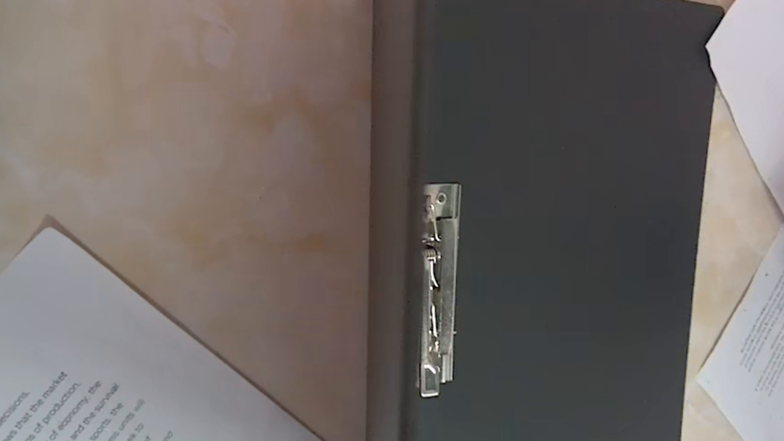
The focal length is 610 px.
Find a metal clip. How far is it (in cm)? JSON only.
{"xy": [440, 306], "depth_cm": 32.0}
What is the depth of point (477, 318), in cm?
33.3
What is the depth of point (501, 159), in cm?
32.8
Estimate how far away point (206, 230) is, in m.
0.26
